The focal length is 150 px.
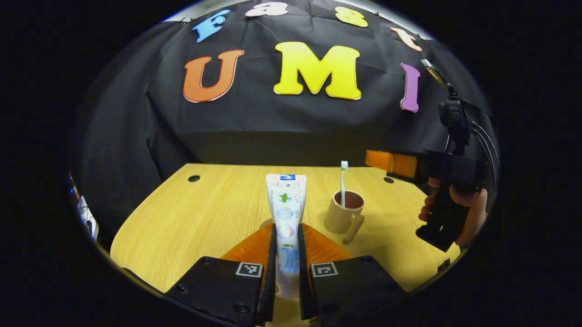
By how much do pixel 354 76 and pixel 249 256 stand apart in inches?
25.97

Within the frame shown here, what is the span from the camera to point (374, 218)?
31.1cm

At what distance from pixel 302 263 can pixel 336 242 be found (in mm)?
230

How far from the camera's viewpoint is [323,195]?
409mm

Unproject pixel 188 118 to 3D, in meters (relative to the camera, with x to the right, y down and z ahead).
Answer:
(-0.438, -0.228, 0.472)

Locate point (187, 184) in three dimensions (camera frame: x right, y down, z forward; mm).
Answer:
(-355, 73, 399)

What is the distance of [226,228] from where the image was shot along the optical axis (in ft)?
0.896

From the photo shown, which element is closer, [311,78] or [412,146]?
[311,78]

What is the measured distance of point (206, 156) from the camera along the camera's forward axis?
0.539 m

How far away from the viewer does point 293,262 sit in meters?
0.104

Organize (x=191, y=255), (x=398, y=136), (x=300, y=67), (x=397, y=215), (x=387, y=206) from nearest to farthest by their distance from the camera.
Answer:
(x=191, y=255) → (x=397, y=215) → (x=387, y=206) → (x=300, y=67) → (x=398, y=136)

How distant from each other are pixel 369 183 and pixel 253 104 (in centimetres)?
54.9

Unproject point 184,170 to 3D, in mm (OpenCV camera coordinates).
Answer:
(-438, 24, 478)

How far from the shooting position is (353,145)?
0.549m

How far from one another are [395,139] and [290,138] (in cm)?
50.0

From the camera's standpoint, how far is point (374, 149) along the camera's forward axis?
0.562 metres

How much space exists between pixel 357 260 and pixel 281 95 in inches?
22.16

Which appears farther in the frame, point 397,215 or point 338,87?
point 338,87

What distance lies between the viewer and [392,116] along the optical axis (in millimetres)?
491

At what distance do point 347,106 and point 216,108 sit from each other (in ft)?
1.707

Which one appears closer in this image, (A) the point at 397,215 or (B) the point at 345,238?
(B) the point at 345,238

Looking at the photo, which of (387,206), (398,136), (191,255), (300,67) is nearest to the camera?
(191,255)

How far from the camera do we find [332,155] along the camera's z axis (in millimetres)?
567
